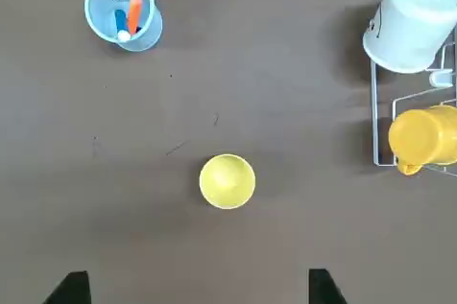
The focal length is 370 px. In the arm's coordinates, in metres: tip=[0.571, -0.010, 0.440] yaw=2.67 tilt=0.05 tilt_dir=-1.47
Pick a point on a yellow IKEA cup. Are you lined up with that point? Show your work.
Yellow IKEA cup: pixel (436, 134)
Spot straight below the gripper: (225, 158)
Offset right in the picture ~ 0.241 m
Offset up in the picture ~ 0.041 m
Picture right, in the arm's axes = (cos(yaw), sin(yaw)) = (cos(2.67), sin(2.67)) = (-0.891, 0.454)
Picture up, in the arm's axes = (-sin(yaw), cos(yaw)) = (-0.454, -0.891)
Move = offset right * picture right + offset up * picture up = 0.241 * (-0.891, 0.454) + 0.041 * (-0.454, -0.891) = (-0.233, 0.073) m
New position = tip + move = (0.571, -0.010) + (-0.233, 0.073) = (0.338, 0.063) m
Distance to move = sqrt((-0.233)**2 + 0.073**2) = 0.244 m
Lined up (within 0.02 m)? 0.244 >= 0.02, so no
